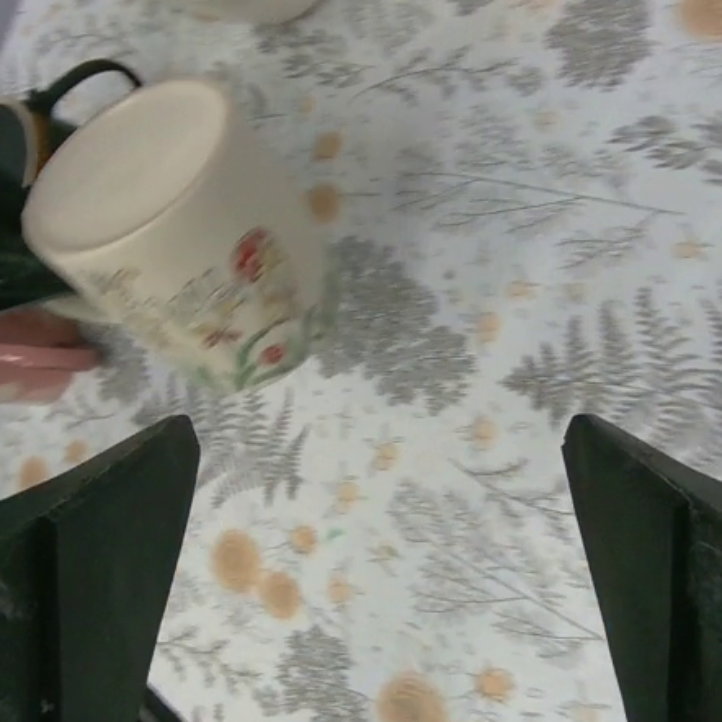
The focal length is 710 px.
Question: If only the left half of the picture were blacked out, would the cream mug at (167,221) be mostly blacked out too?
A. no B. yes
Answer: B. yes

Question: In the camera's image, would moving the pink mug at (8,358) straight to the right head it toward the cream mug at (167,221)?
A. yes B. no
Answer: A. yes

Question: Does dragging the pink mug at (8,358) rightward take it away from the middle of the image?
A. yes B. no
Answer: B. no

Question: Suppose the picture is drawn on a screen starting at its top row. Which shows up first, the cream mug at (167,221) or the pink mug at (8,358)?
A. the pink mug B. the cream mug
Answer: B. the cream mug

